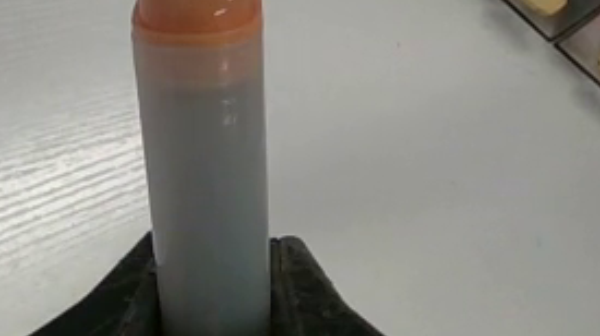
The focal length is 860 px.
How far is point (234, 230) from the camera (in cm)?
9.8
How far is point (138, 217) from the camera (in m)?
0.40
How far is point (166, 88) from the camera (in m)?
0.09
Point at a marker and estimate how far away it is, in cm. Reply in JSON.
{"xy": [197, 18], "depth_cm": 8.7}
